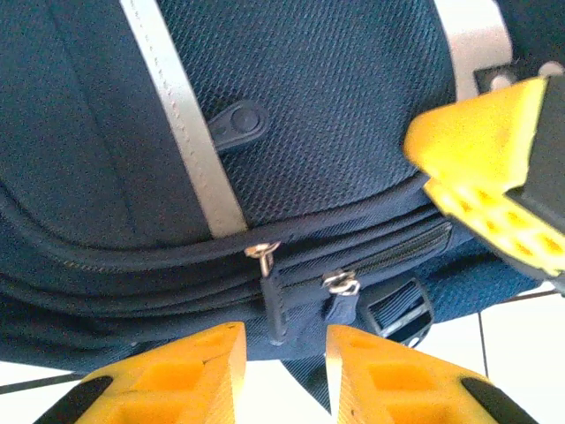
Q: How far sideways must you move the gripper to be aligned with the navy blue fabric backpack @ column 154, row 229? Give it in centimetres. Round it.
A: 4 cm left
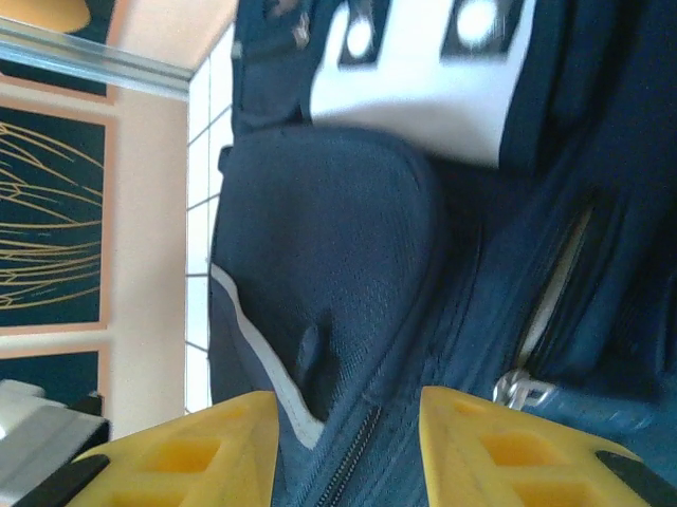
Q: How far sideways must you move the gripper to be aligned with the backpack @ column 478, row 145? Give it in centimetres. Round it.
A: 4 cm right
